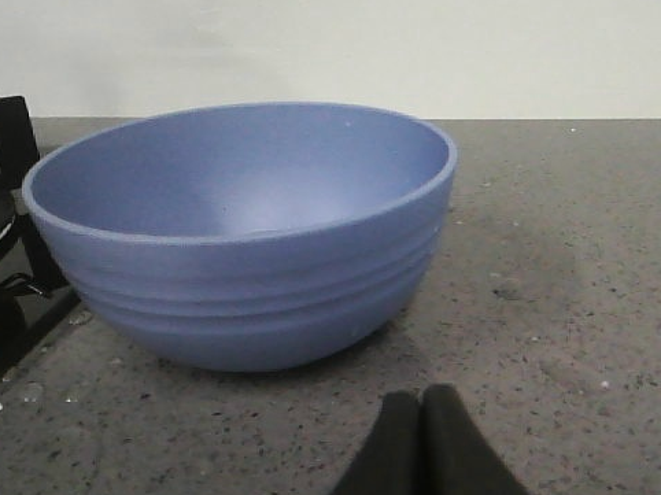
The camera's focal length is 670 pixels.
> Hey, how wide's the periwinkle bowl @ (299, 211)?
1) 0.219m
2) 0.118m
2
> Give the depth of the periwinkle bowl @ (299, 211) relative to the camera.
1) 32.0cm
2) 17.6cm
1
